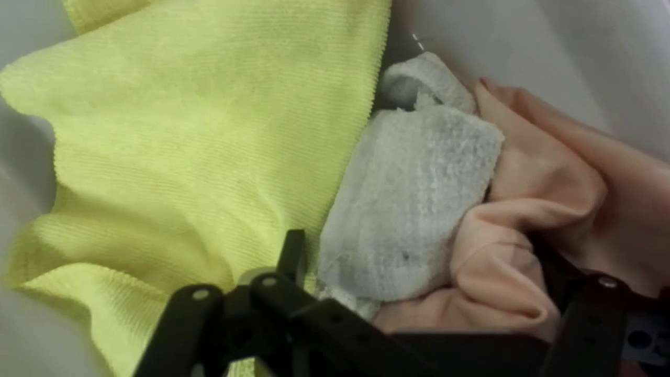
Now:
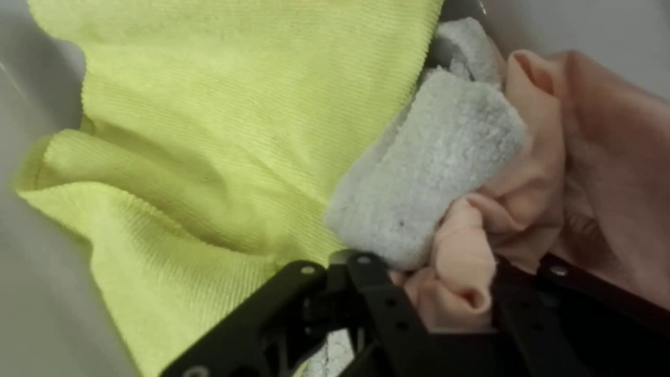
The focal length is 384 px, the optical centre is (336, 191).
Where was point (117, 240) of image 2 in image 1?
[104, 314]
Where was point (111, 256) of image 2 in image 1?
[100, 330]
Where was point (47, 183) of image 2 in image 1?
[36, 271]
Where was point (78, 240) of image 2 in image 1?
[67, 317]
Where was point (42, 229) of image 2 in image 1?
[32, 312]
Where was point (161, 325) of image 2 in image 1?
out of view
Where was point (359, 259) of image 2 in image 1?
on the gripper
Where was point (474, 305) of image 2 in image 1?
on the gripper
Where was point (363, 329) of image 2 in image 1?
on the gripper
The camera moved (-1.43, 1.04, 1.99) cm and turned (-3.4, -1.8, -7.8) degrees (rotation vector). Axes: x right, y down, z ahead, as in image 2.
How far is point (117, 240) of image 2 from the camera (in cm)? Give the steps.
Same point in image 1: (104, 314)
Lens distortion: small
Corrected for the turn = (104, 314) rotated by (3.4, 1.8, 7.8) degrees = (111, 257)
Disparity in y = 257 - 240 = 17 px
Pixels from centre = 257 - 191 = 66 px
Depth = (focal length × move down - pixels from centre × move ahead) / disparity = (384 × 1.04 - 66 × 1.99) / 17 = (399.36 - 131.34) / 17 = 268.02 / 17 = 15.8 cm
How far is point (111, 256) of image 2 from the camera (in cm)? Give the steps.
Same point in image 1: (100, 330)
Lens distortion: small
Corrected for the turn = (100, 330) rotated by (3.4, 1.8, 7.8) degrees = (106, 271)
Disparity in y = 271 - 256 = 15 px
Pixels from centre = 271 - 191 = 80 px
Depth = (focal length × move down - pixels from centre × move ahead) / disparity = (384 × 1.04 - 80 × 1.99) / 15 = (399.36 - 159.2) / 15 = 240.16 / 15 = 16.0 cm
